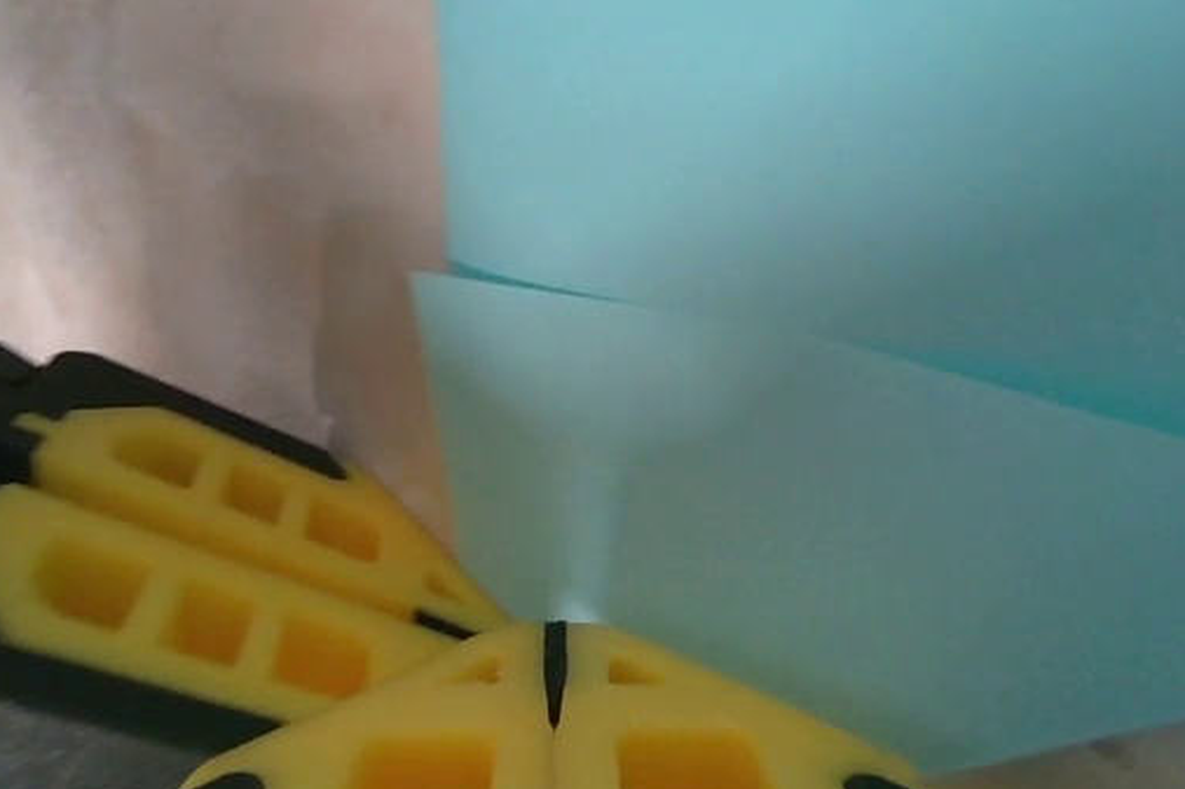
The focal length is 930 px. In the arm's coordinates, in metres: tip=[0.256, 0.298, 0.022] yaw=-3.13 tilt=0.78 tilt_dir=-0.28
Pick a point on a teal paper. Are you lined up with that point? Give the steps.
Teal paper: pixel (982, 574)
Going straight down, the gripper lands at: (628, 629)
Gap right in the picture ≈ 0.035 m
Gap up in the picture ≈ 0.020 m
Picture right, in the arm's axes = (cos(yaw), sin(yaw)) = (cos(-3.13), sin(-3.13)) = (-1.000, -0.012)
Picture up, in the arm's axes = (-sin(yaw), cos(yaw)) = (0.012, -1.000)
Move = gap right · picture right + gap up · picture up = 0.035 · (-1.000, -0.012) + 0.020 · (0.012, -1.000) = (-0.035, -0.020) m
Goal = tip + move = (0.256, 0.298) + (-0.035, -0.020) = (0.221, 0.278) m
Distance to move = √((-0.035)² + (-0.020)²) = 0.040 m
Lined up (within 0.02 m)? 0.040 ≥ 0.02, so no
